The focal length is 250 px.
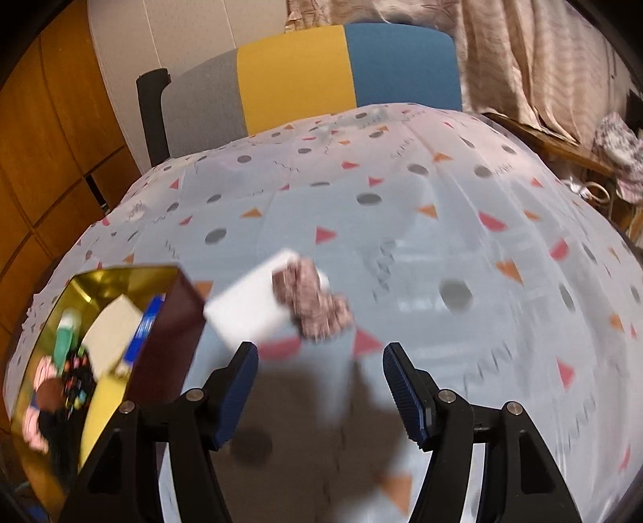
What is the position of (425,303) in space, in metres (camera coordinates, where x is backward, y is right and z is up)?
(-0.191, 0.088, -0.019)

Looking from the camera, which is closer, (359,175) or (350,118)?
(359,175)

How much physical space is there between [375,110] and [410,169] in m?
0.346

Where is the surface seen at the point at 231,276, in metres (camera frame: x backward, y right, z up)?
(-0.242, -0.090, 0.004)

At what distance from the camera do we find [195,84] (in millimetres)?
616

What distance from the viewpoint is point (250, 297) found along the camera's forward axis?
0.636 feet

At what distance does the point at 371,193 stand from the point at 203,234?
231 millimetres

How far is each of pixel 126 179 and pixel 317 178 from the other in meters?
1.331

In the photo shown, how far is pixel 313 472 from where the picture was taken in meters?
0.120

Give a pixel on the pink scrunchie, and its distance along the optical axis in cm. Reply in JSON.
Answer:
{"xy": [312, 304], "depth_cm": 16.7}

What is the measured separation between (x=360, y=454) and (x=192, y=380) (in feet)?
0.453

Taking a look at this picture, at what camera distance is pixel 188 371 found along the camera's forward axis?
0.175 metres

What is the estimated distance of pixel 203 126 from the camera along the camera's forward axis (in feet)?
2.354

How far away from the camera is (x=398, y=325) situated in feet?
0.599

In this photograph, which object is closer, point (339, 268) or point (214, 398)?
point (214, 398)

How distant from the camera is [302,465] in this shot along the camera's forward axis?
124mm

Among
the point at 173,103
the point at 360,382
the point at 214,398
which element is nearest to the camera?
the point at 214,398

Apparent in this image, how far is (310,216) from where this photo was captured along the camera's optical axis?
29.3 centimetres
